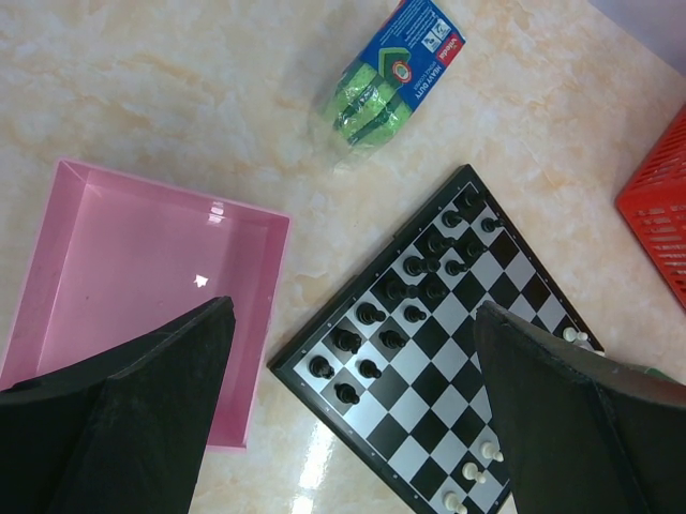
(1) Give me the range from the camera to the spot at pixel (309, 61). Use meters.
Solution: approx. 0.385 m
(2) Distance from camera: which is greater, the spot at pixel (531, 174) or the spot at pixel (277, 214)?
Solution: the spot at pixel (531, 174)
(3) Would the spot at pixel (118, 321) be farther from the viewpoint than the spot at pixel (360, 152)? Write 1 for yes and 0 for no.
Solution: 0
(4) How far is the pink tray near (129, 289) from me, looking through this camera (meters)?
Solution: approx. 0.318 m
